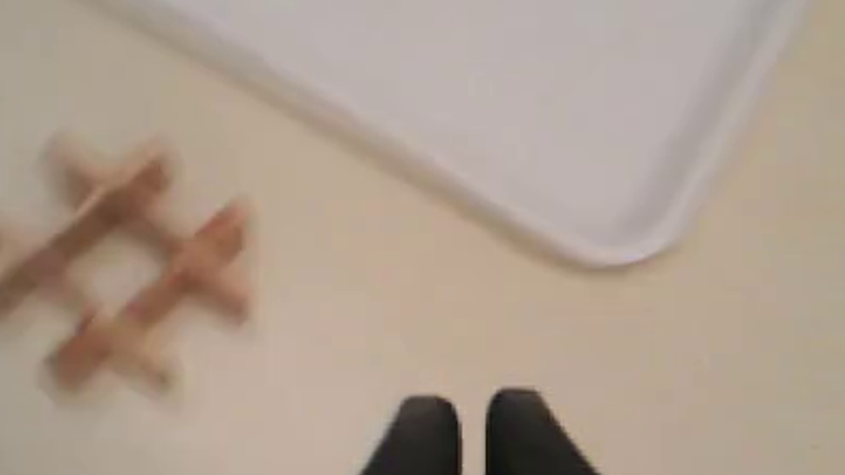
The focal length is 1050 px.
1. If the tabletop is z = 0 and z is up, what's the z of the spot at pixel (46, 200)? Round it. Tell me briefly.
It's 0.00 metres up.
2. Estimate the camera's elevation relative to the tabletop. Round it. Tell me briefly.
The camera is at 0.31 metres.
